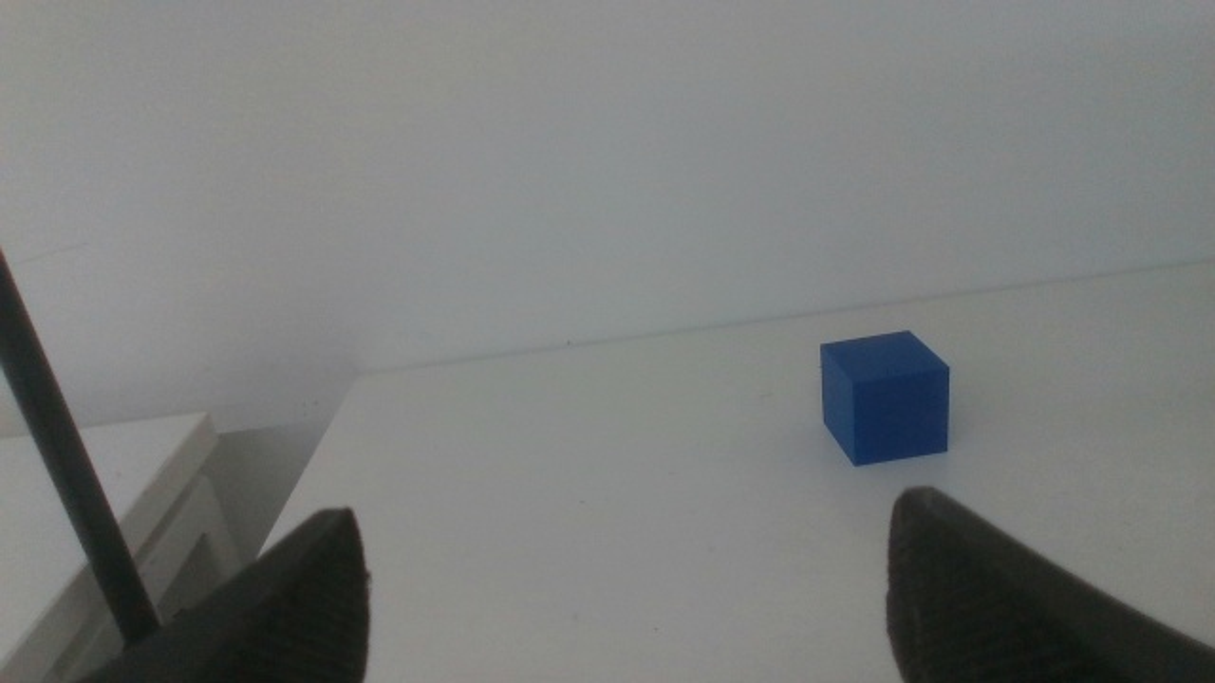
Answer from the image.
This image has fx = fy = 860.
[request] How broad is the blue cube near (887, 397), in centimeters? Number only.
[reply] 6.5
